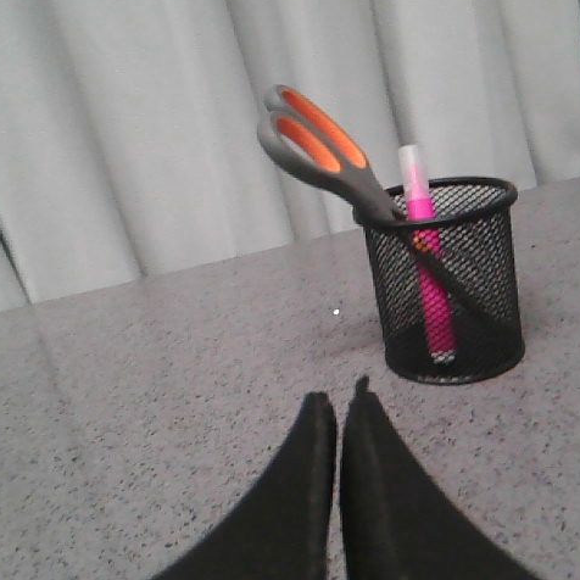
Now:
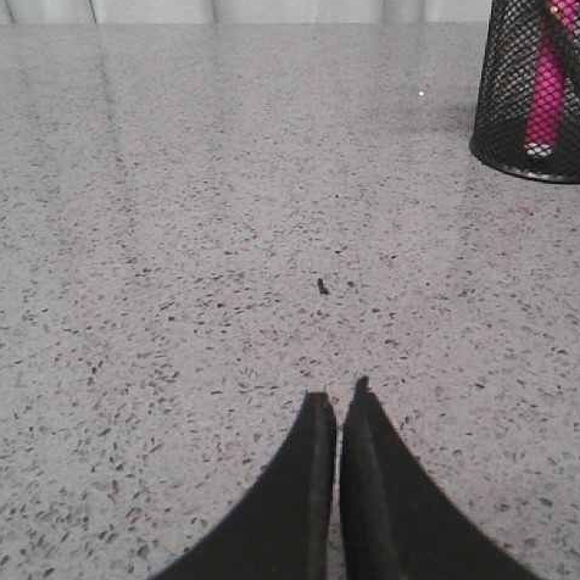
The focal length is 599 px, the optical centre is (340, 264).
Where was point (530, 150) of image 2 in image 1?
[437, 358]
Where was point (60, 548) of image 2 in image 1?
out of view
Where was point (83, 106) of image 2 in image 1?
[19, 404]
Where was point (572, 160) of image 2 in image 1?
[474, 358]
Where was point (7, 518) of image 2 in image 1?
out of view
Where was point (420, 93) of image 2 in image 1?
[335, 311]
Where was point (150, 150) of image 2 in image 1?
[86, 440]
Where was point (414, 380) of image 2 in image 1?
out of view
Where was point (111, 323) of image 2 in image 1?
out of view
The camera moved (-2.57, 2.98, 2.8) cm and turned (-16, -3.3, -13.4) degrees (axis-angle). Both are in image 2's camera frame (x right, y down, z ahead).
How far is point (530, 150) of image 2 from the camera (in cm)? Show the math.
Match in image 1: (437, 358)
Lens distortion: small
With the camera's turn undone = (437, 358) rotated by (16, 3.3, 13.4) degrees = (467, 215)
Parallax in y = 215 - 150 = 65 px
Pixels from centre = 215 - 264 = -49 px
Depth = (focal length * move down - pixels from centre * move ahead) / parallax = (599 * 2.98 - (-49) * 2.8) / 65 = (1785.02 - (-137.2)) / 65 = 1922.22 / 65 = 29.6 cm
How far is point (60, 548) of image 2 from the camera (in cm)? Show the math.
Match in image 1: out of view, so can't triangulate
Estimated depth: about 13.9 cm
